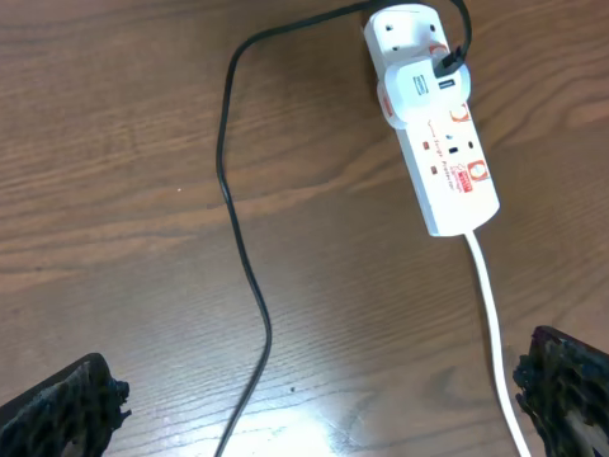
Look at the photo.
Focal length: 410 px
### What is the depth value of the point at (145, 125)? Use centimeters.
35.7 centimeters

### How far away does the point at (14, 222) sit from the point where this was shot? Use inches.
13.6 inches

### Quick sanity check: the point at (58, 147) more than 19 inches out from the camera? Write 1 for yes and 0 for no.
0

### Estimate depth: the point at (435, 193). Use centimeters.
35.5 centimeters

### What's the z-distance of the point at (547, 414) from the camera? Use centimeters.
8.3 centimeters

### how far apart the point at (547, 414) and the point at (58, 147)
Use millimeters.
387 millimeters

